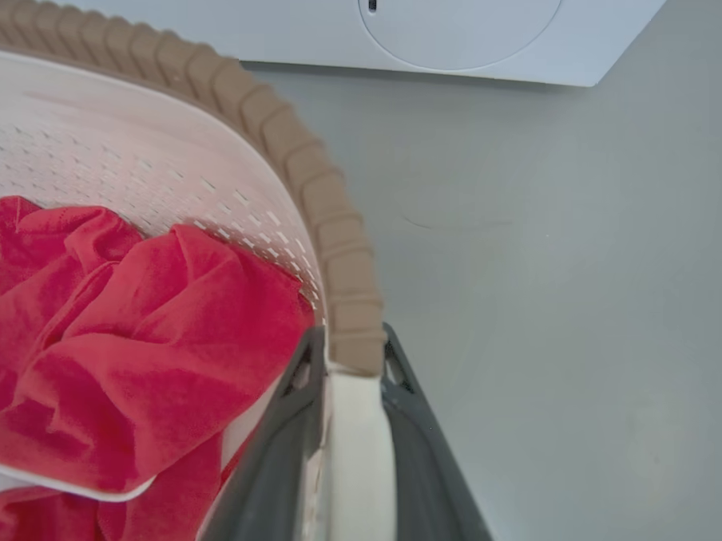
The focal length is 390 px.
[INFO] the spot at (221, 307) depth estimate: 14.3 cm
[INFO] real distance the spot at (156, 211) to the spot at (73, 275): 5.3 cm
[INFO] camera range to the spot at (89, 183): 16.8 cm
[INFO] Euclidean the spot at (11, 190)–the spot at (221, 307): 13.3 cm
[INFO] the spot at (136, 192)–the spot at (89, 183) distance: 2.3 cm
